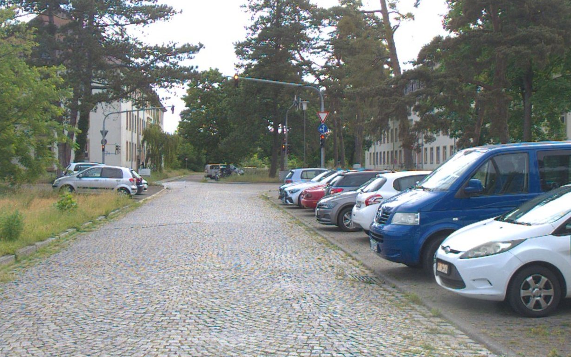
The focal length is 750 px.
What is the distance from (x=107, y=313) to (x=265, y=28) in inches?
2767

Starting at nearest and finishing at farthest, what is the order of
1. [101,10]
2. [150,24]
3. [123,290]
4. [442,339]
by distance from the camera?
[442,339] < [123,290] < [101,10] < [150,24]

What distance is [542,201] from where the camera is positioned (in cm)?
1024

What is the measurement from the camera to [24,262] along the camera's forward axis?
12.7 m

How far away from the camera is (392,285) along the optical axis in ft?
36.1

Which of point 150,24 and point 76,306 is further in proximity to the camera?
point 150,24

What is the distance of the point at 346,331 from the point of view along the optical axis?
7480mm

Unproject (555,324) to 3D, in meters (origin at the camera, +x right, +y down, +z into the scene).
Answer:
(2.85, 1.46, 8.20)

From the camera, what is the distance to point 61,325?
7.40m

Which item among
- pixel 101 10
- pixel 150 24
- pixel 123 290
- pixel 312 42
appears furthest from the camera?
pixel 312 42

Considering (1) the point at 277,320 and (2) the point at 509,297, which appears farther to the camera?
(2) the point at 509,297

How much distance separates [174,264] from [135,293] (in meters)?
2.90

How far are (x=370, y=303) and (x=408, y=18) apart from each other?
44.0 metres

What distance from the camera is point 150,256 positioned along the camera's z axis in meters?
12.8

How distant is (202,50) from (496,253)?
4833 cm

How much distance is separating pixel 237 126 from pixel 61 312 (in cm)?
7088

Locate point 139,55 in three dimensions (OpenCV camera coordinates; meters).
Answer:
(-10.68, -8.57, 54.58)

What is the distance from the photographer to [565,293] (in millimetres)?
8836

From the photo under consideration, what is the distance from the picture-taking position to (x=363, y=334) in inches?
291

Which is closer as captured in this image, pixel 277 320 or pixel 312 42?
pixel 277 320

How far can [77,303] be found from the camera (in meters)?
8.51

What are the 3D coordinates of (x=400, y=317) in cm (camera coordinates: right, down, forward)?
(126, 145, 842)

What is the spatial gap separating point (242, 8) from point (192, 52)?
86.3 feet
